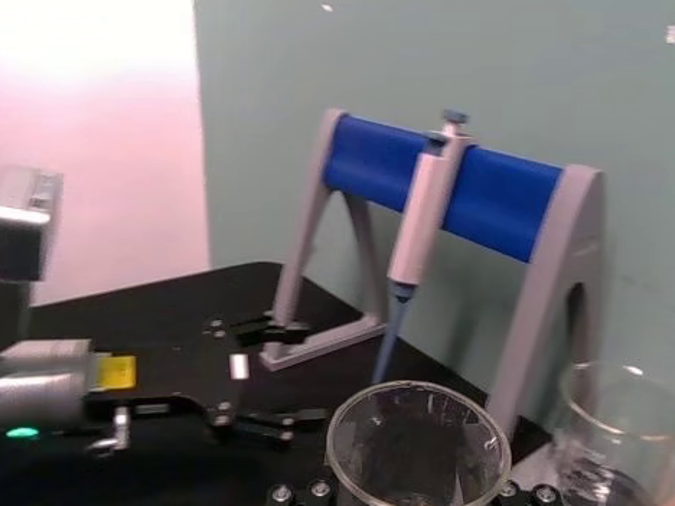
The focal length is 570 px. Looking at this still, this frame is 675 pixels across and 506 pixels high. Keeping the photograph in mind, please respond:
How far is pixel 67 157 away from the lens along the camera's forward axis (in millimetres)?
970

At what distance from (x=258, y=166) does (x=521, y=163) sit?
23.22 inches

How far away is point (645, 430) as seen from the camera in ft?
1.333

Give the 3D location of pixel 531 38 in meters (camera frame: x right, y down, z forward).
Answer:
(0.164, -0.182, 0.471)

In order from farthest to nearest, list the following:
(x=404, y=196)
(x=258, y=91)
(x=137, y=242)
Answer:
1. (x=137, y=242)
2. (x=258, y=91)
3. (x=404, y=196)

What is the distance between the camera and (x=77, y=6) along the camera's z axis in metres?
0.907

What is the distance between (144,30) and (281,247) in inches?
16.92

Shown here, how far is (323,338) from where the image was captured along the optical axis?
2.163ft

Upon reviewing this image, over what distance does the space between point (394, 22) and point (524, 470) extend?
46.4 centimetres

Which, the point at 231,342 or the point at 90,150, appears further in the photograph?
the point at 90,150

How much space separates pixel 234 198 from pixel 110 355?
66.5cm

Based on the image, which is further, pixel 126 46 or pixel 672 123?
pixel 126 46

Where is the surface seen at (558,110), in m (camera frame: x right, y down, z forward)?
(0.185, -0.119, 0.461)

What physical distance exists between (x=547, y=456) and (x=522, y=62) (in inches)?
13.52

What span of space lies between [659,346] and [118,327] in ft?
1.890

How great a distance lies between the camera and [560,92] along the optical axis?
1.501 feet

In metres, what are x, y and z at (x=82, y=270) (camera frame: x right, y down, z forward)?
(-0.451, 0.032, 1.045)

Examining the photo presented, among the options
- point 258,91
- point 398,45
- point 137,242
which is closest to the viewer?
point 398,45

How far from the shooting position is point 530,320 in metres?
0.376

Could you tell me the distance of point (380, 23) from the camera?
62.6 cm

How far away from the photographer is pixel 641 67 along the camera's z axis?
1.308ft

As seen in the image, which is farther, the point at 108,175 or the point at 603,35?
the point at 108,175

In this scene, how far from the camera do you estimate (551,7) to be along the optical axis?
1.478 feet
